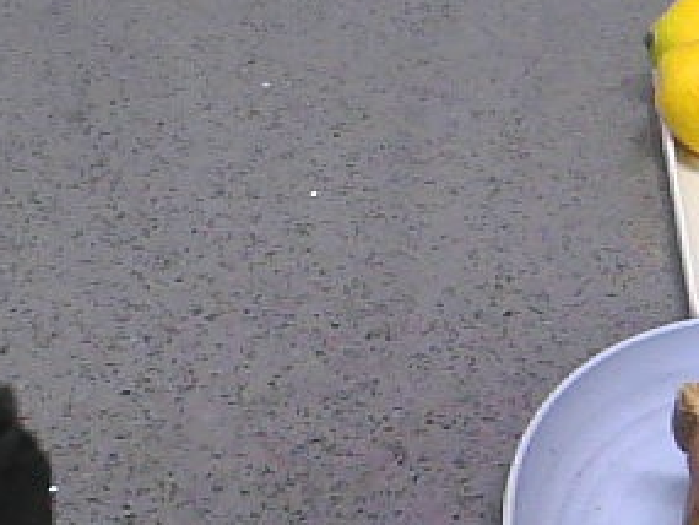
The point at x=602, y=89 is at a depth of 0.631 metres.
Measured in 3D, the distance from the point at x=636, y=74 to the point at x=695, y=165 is 0.102 metres.
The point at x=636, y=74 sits 0.647 metres from the camera.
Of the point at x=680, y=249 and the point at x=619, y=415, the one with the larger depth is the point at x=680, y=249.
